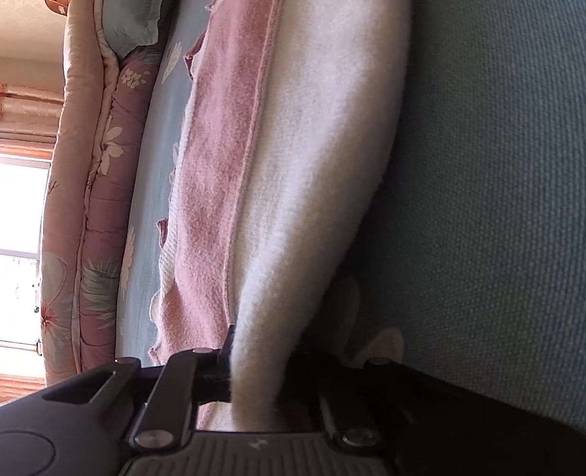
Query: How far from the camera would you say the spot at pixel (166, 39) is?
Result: about 681 mm
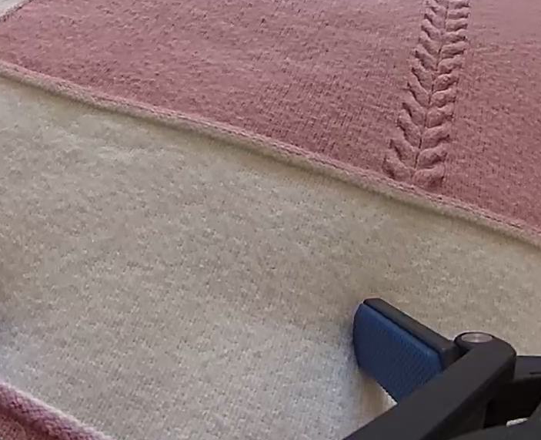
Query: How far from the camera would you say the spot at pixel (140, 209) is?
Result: about 163 mm
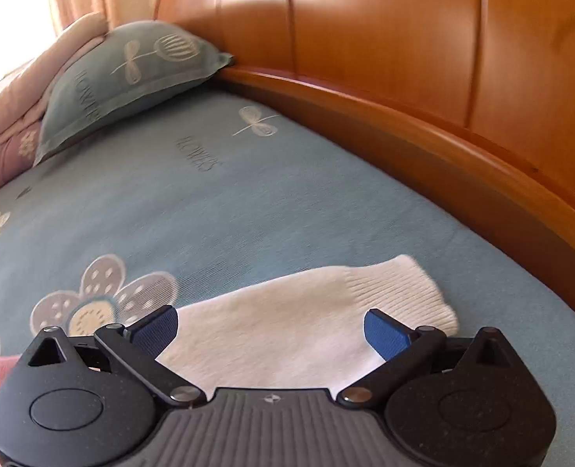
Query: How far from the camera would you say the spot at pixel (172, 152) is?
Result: about 370 mm
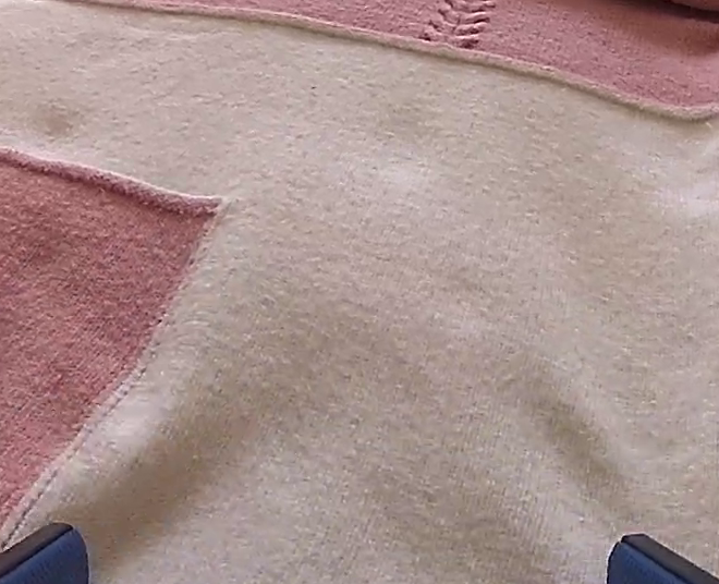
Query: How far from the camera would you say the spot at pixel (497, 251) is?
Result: about 209 mm
